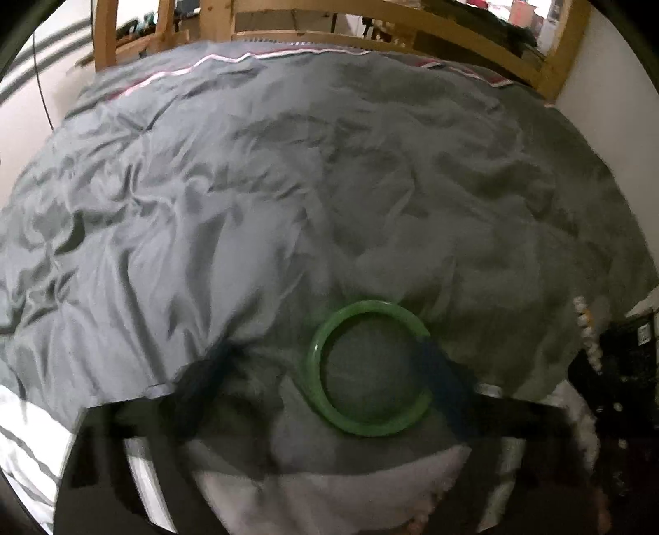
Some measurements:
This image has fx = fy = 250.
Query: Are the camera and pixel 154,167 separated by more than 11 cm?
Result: Yes.
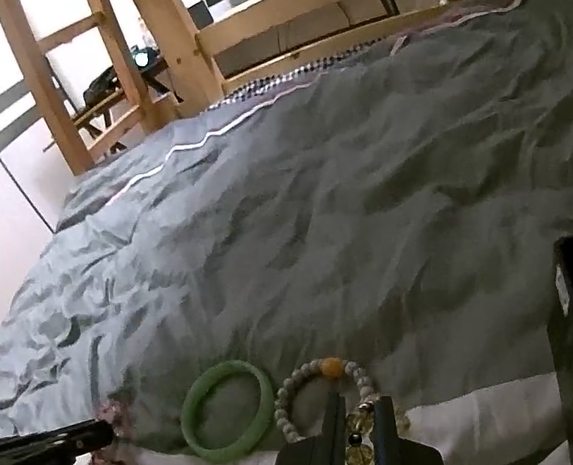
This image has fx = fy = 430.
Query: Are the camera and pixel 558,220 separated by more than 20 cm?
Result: Yes.
